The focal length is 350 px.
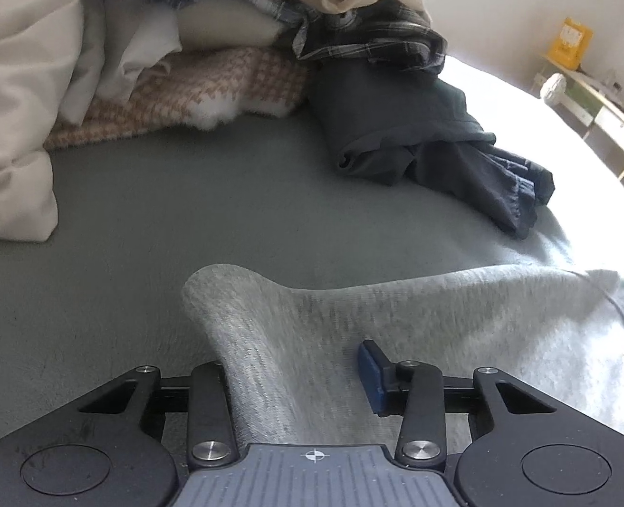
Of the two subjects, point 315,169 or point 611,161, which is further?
point 611,161

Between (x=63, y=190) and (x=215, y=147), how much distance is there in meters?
0.122

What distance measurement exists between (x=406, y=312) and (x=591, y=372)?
0.165 meters

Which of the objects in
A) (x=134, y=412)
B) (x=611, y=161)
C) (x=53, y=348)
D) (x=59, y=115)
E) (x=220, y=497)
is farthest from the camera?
(x=611, y=161)

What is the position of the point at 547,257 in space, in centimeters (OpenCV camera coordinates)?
(22.5, 0.2, 28.9)

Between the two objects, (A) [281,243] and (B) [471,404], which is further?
(A) [281,243]

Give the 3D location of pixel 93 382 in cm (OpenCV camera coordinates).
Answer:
(-10.1, 5.8, 13.4)

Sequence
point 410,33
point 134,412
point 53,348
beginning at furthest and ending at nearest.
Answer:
point 410,33 → point 53,348 → point 134,412

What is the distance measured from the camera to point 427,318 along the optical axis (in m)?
0.164

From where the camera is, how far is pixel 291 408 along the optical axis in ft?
0.313

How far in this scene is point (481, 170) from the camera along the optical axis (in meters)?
0.286

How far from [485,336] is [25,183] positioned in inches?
11.05

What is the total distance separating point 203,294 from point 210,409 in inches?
2.12

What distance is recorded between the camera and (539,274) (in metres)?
0.195

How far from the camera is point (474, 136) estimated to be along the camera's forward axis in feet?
0.973

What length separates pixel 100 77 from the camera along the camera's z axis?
223 mm

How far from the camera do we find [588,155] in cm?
69.5

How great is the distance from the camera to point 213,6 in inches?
8.93

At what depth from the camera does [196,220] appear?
21.2 centimetres

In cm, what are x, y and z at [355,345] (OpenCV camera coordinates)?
(1.9, 4.0, 15.2)

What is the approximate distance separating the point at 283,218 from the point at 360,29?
7.30 inches

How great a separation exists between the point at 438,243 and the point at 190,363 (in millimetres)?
190

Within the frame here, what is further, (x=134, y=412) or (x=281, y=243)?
(x=281, y=243)
